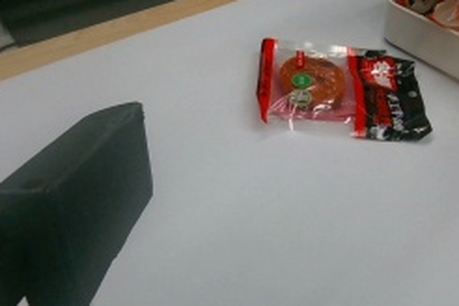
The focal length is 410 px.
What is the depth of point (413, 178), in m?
0.32
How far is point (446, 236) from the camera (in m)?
0.28
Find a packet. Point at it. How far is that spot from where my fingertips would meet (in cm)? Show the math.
Where the fingertips would meet: at (310, 123), depth ~ 10.8 cm
Packet: at (323, 83), depth ~ 35.9 cm
Forward = object depth - fingertip depth = 35.9 - 10.8 = 25.1 cm
Right of the fingertips ~ 2.2 cm
Down from the fingertips ~ -4.6 cm
Total distance = sqrt(forward**2 + right**2 + down**2) = sqrt(25.1**2 + 2.2**2 + (-4.6)**2) = 25.6 cm
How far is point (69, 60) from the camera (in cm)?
38.3
